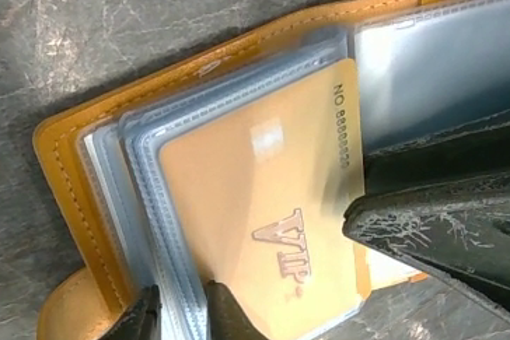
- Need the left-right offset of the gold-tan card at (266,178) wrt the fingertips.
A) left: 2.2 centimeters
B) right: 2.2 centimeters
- B)
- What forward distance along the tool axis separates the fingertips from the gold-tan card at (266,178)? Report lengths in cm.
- 1.8 centimeters
